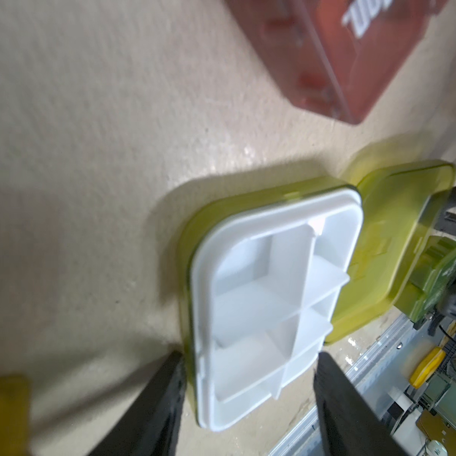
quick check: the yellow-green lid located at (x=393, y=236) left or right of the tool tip Right.
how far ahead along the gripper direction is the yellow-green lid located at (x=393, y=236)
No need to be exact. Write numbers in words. Six centimetres.
